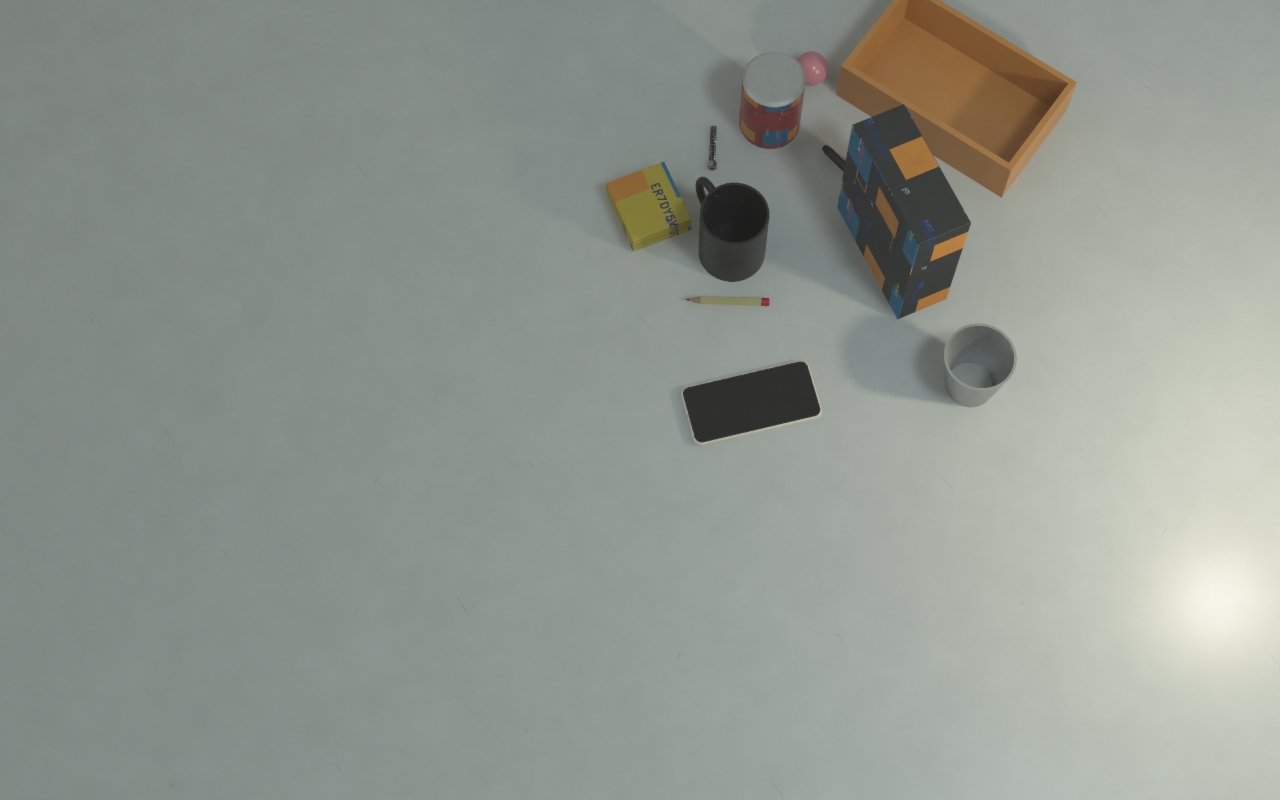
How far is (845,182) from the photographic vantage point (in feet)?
7.516

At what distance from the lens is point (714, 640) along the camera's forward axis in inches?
85.64

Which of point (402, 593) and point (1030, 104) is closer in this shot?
point (402, 593)

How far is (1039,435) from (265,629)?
898mm

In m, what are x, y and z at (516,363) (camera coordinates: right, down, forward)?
(-0.143, -0.042, 2.297)

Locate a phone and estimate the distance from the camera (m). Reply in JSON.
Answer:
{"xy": [751, 403], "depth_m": 2.267}

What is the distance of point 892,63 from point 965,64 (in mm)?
90

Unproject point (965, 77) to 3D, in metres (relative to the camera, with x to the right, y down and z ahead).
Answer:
(0.399, -0.395, 2.425)

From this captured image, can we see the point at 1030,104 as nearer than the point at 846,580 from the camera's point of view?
No

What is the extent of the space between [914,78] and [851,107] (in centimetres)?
8.7

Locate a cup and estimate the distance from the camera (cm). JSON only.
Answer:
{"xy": [977, 363], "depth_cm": 228.5}

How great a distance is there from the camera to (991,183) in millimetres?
2356

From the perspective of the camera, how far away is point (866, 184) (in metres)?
2.216

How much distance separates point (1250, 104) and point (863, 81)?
482 millimetres

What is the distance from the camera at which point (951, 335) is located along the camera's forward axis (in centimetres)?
221.4

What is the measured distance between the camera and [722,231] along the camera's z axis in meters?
2.352

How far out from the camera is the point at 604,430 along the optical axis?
2266 mm

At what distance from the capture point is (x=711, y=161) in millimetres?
2376
